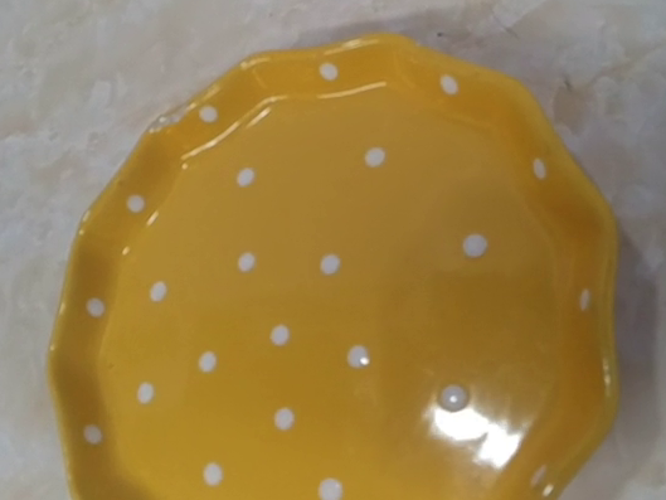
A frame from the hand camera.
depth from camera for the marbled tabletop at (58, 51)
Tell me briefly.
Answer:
323 millimetres or so.
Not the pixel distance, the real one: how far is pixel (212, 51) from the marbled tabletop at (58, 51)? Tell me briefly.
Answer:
approx 100 millimetres
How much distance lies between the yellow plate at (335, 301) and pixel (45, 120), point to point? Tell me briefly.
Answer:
About 201 millimetres apart.
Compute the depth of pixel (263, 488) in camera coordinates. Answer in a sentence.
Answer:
Its depth is about 195 millimetres.
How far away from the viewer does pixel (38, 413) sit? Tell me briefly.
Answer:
Roughly 263 millimetres from the viewpoint.
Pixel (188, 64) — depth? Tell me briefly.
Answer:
289 millimetres.
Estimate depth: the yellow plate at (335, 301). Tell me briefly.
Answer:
About 204 millimetres.
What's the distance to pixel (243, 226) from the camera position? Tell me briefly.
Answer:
227 millimetres from the camera.
